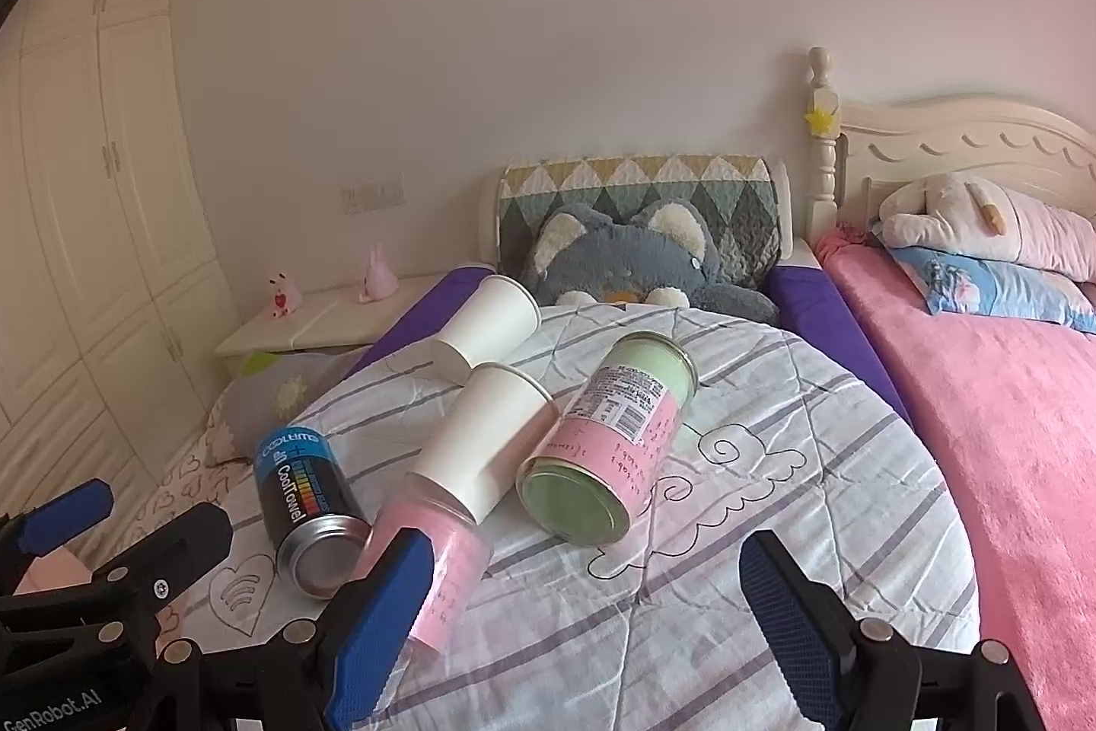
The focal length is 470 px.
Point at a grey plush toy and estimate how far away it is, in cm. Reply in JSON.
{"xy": [662, 257], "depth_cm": 90.3}
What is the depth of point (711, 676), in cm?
18.5
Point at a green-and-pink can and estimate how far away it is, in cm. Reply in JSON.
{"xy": [591, 477], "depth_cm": 22.5}
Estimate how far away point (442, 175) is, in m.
1.20
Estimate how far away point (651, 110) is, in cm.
99.8
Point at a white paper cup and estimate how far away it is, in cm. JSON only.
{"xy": [498, 316], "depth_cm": 40.0}
